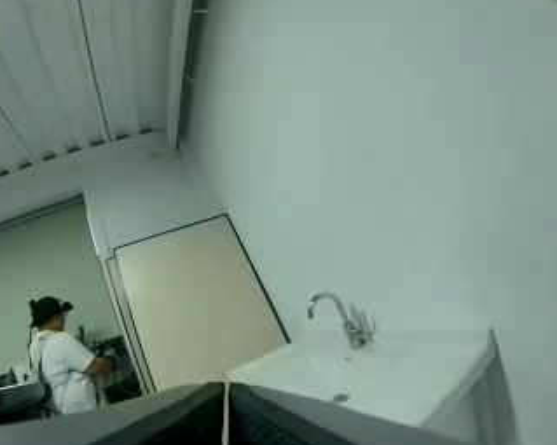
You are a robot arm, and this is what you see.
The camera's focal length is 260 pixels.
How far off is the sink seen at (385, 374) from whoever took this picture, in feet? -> It's 2.2 feet away.
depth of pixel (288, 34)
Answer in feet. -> Roughly 2.9 feet from the viewpoint.
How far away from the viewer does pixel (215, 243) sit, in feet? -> Close to 6.0 feet.
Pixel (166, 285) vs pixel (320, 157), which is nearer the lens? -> It looks like pixel (320, 157) is nearer.
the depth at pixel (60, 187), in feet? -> It's 6.3 feet away.
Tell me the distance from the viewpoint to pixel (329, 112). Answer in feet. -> About 2.9 feet from the camera.
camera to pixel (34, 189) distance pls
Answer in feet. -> 5.9 feet or so.
